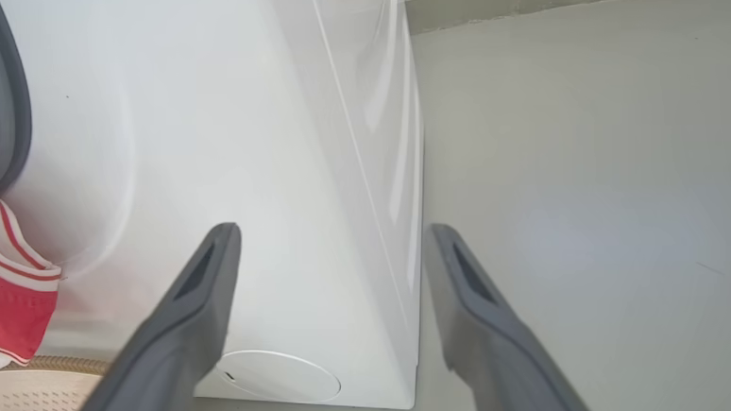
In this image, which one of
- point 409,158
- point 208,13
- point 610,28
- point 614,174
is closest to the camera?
point 208,13

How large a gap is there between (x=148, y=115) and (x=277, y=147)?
0.056 metres

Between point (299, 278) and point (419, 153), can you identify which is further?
point (419, 153)

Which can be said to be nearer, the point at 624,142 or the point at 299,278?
the point at 299,278

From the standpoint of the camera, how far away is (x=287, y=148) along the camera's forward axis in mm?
188

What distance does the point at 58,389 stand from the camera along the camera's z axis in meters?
0.383

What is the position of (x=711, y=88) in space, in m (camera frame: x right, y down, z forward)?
(0.428, -0.146, 0.596)

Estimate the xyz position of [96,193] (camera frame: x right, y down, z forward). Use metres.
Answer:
(-0.149, -0.006, 0.243)

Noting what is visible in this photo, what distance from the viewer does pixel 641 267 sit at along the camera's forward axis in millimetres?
469

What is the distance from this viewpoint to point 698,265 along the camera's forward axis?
45.9 centimetres

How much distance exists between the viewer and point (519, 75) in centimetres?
69.7

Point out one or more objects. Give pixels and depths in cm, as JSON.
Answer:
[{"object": "washing machine", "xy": [204, 59], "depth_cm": 16.0}]

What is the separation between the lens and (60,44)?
0.590 ft

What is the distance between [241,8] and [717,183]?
1.791ft

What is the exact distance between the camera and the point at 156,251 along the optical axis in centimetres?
25.7

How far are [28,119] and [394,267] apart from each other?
0.237 m

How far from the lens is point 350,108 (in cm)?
23.5

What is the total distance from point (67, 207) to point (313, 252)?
0.154 metres
